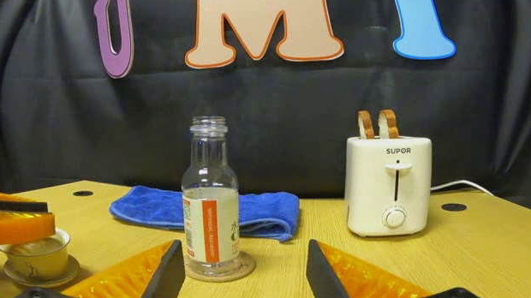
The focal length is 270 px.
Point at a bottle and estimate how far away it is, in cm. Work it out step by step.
Position in the image: (211, 216)
Opposite edges: (182, 199), (237, 197)
Apparent span = sqrt((237 - 182)^2 + (199 - 197)^2) = 55 px
True span: about 5.4 cm
Distance from the camera = focal length * true span / apparent span = 270 * 5.4 / 55 = 26.5 cm
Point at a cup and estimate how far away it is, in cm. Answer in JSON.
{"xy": [40, 256], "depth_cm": 17.1}
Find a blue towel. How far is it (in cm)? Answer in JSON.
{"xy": [151, 207], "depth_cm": 44.7}
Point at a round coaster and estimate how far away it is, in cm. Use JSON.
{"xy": [246, 259], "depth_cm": 29.9}
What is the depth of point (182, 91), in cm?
63.6
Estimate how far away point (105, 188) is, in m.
0.67
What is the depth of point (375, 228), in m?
0.33
